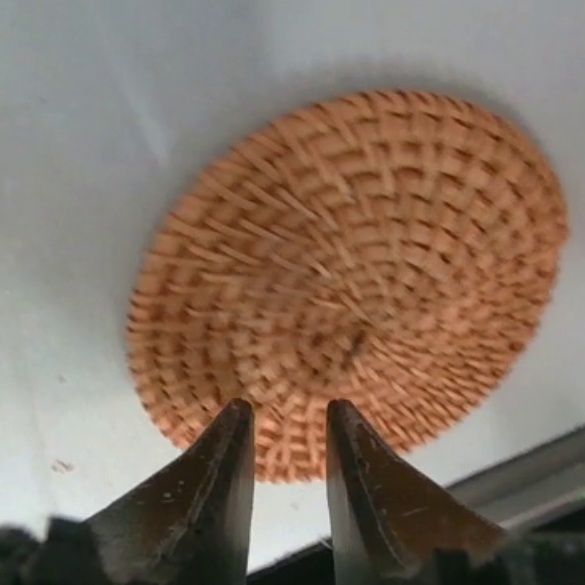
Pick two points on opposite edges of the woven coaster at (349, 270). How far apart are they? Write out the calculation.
True span ≈ 9.9 cm
Edges: (127, 350), (565, 212)
Apparent span = √((565 − 127)² + (350 − 212)²) = 459 px
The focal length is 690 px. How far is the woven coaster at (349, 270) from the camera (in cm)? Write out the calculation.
Depth = focal length × true span / apparent span = 690 × 9.9 / 459 = 14.9 cm
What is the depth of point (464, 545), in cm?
7.5
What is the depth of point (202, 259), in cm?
13.1
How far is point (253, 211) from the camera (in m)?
0.13
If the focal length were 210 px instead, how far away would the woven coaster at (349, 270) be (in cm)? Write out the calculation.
Depth = focal length × true span / apparent span = 210 × 9.9 / 459 = 4.5 cm
